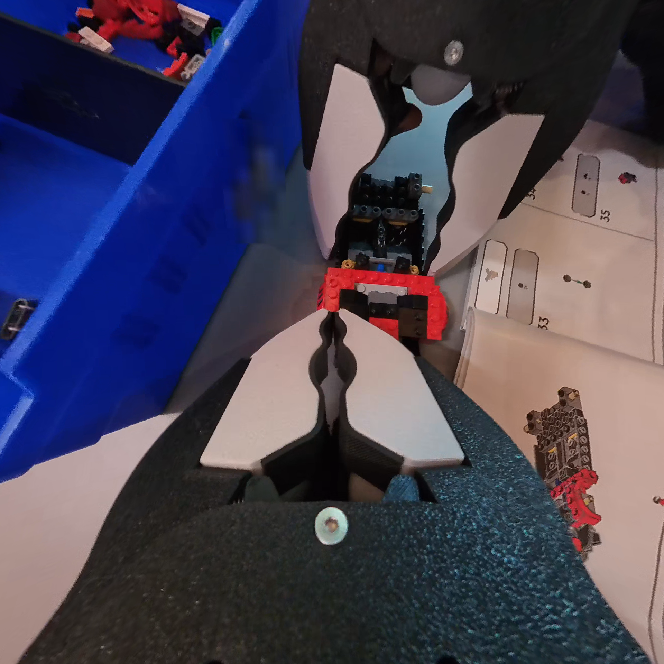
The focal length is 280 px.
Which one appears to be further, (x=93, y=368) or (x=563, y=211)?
(x=563, y=211)

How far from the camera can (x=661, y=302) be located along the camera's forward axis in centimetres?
18.4

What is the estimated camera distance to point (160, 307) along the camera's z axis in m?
0.108

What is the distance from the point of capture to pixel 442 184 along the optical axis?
199 millimetres

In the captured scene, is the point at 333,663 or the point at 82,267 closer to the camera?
the point at 333,663

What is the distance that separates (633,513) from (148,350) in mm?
251

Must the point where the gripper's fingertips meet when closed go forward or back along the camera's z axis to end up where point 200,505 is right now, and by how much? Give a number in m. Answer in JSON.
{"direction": "back", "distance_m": 0.088}

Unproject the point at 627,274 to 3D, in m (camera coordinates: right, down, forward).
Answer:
(0.199, -0.039, 0.187)

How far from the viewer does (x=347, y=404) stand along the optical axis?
78 mm

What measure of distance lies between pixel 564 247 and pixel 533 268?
30 millimetres

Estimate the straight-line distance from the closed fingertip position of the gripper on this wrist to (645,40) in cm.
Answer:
22.8

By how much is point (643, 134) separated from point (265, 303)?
31.7 centimetres

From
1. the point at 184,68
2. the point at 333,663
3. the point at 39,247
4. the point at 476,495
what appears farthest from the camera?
the point at 184,68

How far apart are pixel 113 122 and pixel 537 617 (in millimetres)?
231

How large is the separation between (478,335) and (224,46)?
162mm

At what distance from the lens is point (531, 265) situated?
185 mm

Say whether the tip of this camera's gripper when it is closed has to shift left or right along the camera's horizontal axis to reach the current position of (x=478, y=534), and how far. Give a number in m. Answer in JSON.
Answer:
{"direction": "right", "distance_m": 0.026}

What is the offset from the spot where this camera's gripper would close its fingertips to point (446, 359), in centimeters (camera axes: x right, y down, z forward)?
(7.0, 2.5, 2.6)

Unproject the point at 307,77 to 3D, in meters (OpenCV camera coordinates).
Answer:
(-0.009, -0.097, 0.106)

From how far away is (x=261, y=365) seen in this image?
0.304ft

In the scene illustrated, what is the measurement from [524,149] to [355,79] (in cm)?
7.0

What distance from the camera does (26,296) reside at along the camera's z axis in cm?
16.0

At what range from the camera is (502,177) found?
0.117 meters

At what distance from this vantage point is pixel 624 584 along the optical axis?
0.143 metres

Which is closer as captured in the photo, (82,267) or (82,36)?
(82,267)

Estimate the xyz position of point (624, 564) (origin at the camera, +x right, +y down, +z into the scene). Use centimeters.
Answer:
(15.2, 12.0, 14.4)

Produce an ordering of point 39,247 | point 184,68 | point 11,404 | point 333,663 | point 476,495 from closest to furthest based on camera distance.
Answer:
point 333,663 → point 476,495 → point 11,404 → point 39,247 → point 184,68
